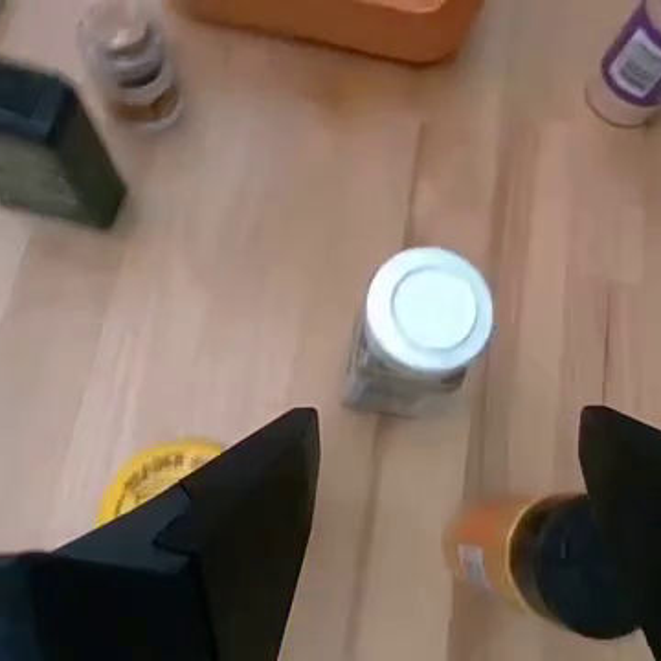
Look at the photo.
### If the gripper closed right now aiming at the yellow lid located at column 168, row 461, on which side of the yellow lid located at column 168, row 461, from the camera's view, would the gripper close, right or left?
right

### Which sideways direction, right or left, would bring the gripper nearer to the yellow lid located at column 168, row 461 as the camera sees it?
left

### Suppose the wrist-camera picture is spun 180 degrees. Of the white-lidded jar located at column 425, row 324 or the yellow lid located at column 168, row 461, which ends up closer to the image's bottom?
the white-lidded jar

